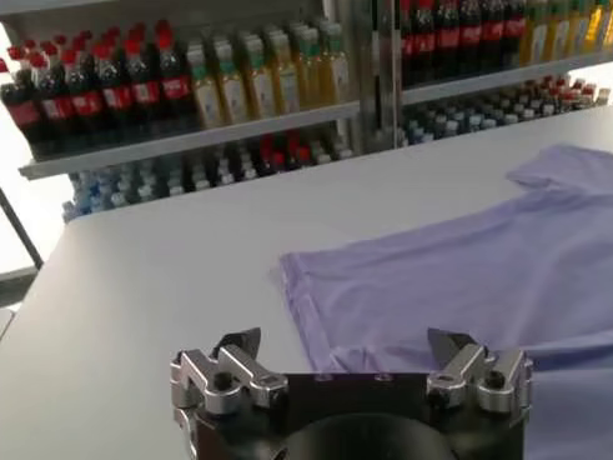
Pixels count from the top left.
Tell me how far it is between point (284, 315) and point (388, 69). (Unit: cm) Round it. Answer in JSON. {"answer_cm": 83}
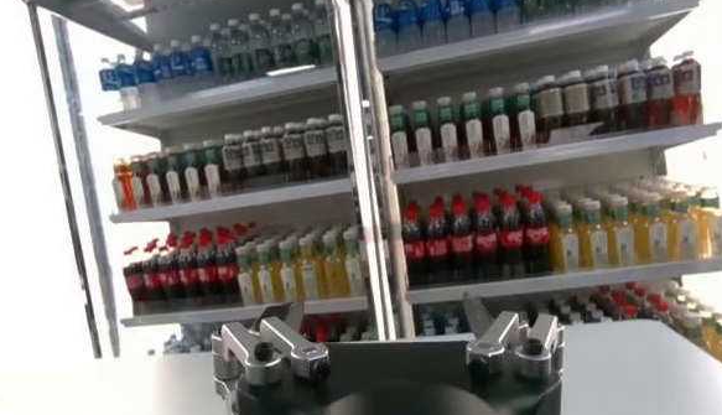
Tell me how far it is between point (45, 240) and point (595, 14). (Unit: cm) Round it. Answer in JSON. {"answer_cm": 271}
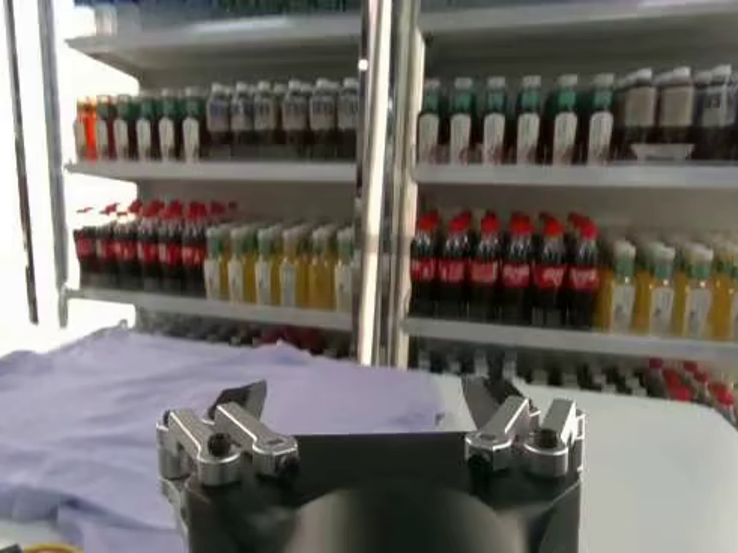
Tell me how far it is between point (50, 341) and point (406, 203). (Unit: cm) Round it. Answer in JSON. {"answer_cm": 76}
